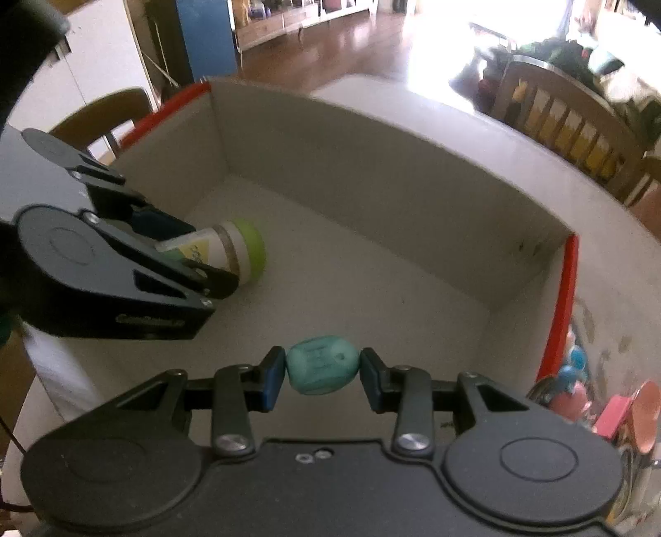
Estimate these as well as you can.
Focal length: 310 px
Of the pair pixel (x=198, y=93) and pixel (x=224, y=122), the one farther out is pixel (x=224, y=122).
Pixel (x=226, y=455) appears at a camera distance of 5 cm.
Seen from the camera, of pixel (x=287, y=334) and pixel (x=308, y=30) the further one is pixel (x=308, y=30).
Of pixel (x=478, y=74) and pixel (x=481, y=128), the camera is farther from pixel (x=478, y=74).
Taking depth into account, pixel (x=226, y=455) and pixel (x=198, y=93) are 23 cm apart.
